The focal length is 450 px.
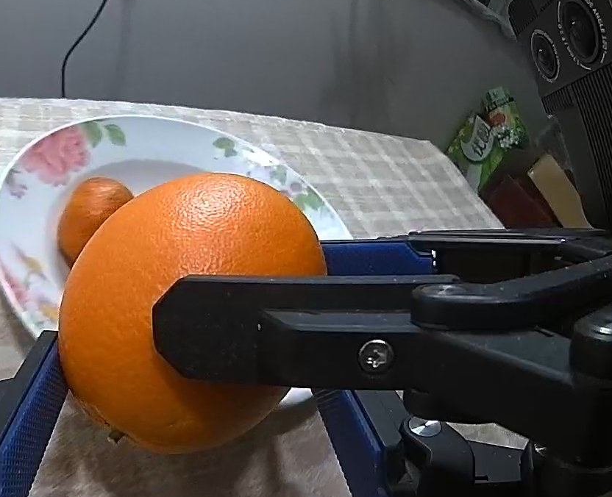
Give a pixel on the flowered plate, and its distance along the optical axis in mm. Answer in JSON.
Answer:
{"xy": [23, 202], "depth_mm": 161}

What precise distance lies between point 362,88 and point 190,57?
0.945 feet

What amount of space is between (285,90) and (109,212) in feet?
1.56

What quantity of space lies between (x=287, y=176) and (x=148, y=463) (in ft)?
0.57

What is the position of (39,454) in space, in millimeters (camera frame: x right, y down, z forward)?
(-55, 47, 79)

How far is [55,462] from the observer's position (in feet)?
0.41

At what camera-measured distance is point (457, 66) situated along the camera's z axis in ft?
2.41

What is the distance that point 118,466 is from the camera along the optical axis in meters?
0.14

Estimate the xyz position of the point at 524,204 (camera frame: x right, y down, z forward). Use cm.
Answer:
(43.7, -7.6, 81.4)

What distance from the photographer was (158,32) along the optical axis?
0.44 m

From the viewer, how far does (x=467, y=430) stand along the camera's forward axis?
0.742 ft

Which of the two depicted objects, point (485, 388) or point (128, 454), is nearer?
point (485, 388)

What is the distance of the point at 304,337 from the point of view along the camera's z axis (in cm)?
6.5

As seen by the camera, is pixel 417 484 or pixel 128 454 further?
pixel 128 454

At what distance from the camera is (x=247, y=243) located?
9.7 cm

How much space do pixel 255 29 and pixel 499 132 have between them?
1.733 ft

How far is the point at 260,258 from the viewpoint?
0.10 m

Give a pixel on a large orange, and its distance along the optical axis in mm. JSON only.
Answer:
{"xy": [187, 231], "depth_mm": 93}

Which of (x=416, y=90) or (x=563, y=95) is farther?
(x=416, y=90)
